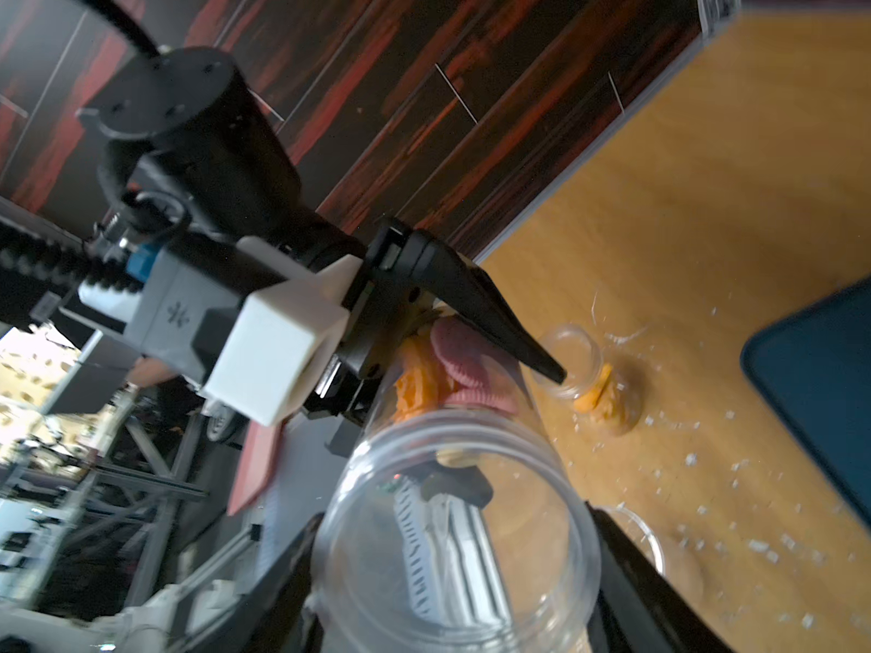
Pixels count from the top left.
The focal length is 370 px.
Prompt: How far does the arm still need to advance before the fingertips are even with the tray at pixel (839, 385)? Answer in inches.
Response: 7.3 in

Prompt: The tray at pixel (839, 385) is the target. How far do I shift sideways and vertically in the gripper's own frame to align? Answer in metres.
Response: right: 0.314 m, then down: 0.087 m

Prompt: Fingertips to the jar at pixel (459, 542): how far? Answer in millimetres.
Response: 12 mm

